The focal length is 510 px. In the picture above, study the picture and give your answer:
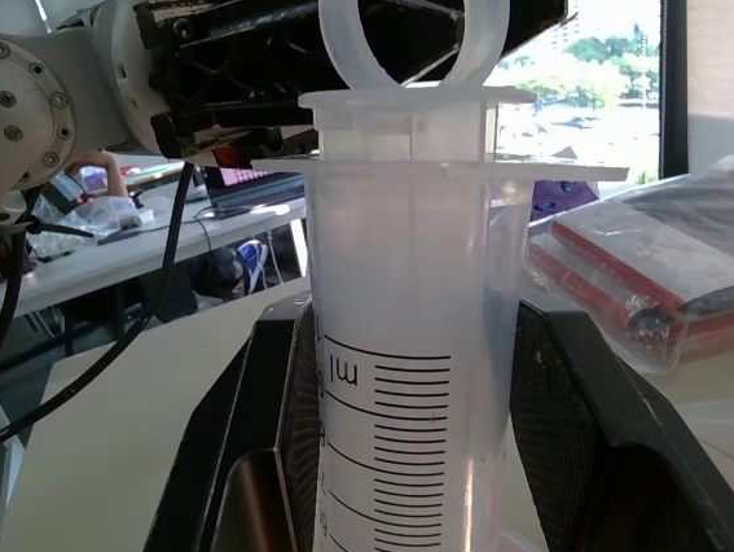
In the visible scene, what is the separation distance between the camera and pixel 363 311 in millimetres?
77

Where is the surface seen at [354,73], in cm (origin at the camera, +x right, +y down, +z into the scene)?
(-0.2, -3.0, 7.6)

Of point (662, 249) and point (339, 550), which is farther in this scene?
point (662, 249)

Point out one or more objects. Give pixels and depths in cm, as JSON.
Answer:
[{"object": "syringe", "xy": [408, 404], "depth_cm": 7.9}]

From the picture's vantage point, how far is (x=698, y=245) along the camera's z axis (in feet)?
1.24

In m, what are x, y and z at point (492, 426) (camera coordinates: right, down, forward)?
(0.021, 0.025, 0.085)

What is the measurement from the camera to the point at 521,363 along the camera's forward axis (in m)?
0.09

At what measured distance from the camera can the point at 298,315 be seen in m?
0.08

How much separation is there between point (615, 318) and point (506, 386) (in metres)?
0.33

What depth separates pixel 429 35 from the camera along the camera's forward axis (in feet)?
0.28

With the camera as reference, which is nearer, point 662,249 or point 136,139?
point 136,139

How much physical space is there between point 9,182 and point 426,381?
18.7 cm

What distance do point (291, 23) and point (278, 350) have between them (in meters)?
0.07

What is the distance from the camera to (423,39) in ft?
0.28

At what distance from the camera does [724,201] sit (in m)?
0.42

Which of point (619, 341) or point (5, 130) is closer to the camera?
point (5, 130)

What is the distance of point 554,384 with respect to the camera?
0.07 meters

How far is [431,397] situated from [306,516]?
0.03 metres
